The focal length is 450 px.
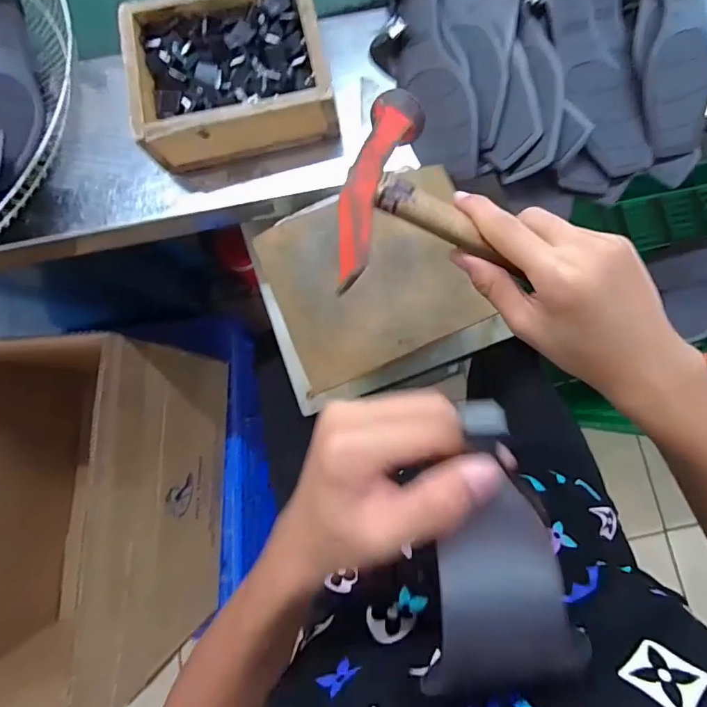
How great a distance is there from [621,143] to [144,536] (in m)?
0.74

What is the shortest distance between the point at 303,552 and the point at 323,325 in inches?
7.08

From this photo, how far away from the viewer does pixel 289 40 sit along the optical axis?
39.7 centimetres

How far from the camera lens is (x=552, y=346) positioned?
0.25 metres

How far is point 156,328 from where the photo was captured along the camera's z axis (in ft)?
3.61

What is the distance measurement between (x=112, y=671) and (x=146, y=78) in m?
0.65

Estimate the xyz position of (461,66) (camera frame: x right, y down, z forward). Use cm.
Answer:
(10.1, -26.5, 37.4)

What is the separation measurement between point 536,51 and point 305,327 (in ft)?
1.07

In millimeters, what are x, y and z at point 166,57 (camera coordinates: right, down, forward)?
(-177, -286, 415)

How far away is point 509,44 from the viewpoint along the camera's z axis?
1.202 ft

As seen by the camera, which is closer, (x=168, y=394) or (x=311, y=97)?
(x=311, y=97)

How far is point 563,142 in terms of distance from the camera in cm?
37.6

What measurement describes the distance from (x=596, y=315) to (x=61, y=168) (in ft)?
1.65

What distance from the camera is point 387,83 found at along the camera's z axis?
1.416 feet

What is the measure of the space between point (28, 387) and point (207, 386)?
281 mm

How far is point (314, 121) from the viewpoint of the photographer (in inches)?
15.96

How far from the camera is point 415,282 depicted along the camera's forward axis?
379mm

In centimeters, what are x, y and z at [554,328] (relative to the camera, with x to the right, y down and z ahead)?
(11.5, -1.5, 24.3)

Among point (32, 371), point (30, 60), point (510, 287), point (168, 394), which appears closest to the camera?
point (510, 287)

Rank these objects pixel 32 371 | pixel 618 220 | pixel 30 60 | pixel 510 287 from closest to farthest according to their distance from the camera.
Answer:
pixel 510 287 → pixel 30 60 → pixel 618 220 → pixel 32 371

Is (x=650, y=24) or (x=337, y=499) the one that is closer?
(x=337, y=499)

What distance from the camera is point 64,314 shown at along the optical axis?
984 millimetres

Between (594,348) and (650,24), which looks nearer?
(594,348)
